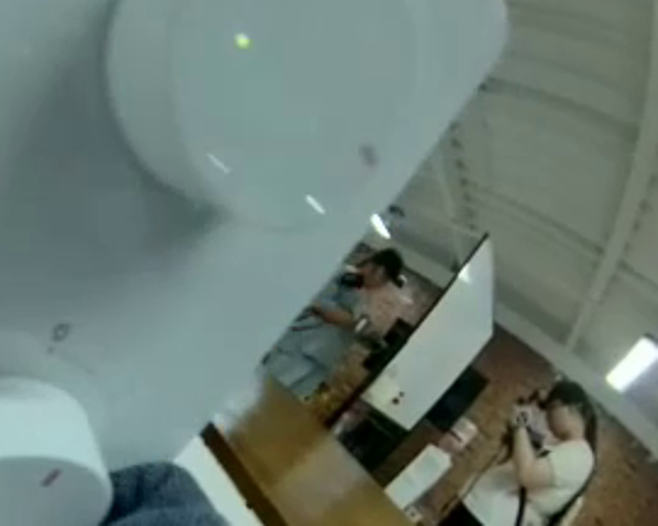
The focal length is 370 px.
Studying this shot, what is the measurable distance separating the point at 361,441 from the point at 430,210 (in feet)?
8.771

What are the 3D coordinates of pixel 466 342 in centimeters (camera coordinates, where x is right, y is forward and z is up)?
(80.3, 220.3, -41.4)

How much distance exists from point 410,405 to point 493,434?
2409 millimetres

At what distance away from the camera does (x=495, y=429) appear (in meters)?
3.846

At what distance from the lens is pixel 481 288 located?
6.274 feet

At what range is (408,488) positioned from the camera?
3.533 meters

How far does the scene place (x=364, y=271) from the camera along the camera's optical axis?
228.5 cm

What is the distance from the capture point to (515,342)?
4.374 m

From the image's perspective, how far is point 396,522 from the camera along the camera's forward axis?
23.87 inches

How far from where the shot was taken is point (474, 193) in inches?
146.53

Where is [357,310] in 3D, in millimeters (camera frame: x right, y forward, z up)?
(168, 2263, -272)

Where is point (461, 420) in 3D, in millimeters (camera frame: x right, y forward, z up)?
(1499, 3866, -1553)

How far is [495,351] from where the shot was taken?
4357 mm

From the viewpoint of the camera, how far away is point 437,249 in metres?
5.176
